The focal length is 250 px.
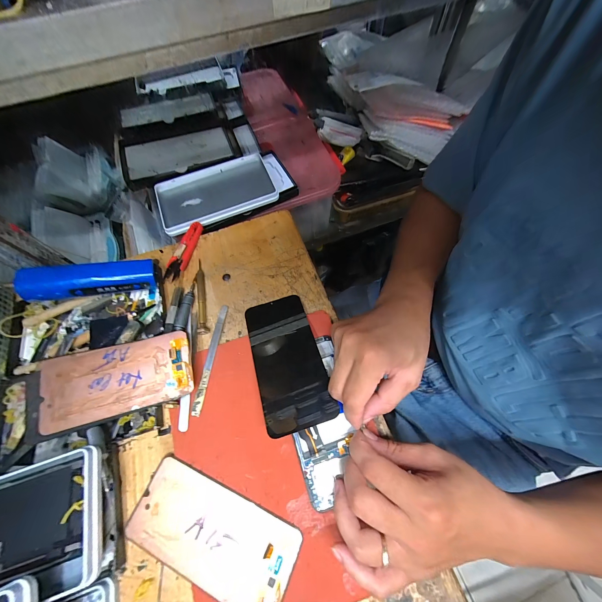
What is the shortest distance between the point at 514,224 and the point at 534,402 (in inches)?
7.82

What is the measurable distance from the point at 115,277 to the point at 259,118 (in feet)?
1.289

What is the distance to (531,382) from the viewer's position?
0.277m

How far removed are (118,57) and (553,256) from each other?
1.224 ft

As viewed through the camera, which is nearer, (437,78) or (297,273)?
(297,273)

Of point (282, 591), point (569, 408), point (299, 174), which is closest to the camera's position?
point (282, 591)

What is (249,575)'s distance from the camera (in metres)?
0.218

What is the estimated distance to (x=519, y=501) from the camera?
0.685 ft

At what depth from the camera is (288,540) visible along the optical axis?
227 mm

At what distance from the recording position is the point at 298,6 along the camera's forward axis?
194 millimetres

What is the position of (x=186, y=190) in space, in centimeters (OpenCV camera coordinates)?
(-18.5, -17.8, 41.1)

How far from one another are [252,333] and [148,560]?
1.173 ft

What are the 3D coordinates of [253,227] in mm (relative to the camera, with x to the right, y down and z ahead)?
(-69, -108, 371)

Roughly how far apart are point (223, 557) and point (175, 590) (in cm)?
4.8

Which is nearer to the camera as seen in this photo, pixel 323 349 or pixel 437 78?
pixel 323 349

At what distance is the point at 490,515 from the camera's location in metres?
0.194

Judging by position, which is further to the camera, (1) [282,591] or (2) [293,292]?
(2) [293,292]

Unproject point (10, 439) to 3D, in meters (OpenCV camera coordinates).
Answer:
(-0.298, 0.142, 0.261)

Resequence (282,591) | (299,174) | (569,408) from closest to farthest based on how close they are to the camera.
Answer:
(282,591) < (569,408) < (299,174)

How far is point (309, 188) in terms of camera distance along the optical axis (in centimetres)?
43.3

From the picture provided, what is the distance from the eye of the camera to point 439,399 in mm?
396

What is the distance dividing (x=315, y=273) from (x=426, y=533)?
0.869 feet

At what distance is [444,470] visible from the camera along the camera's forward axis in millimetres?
211
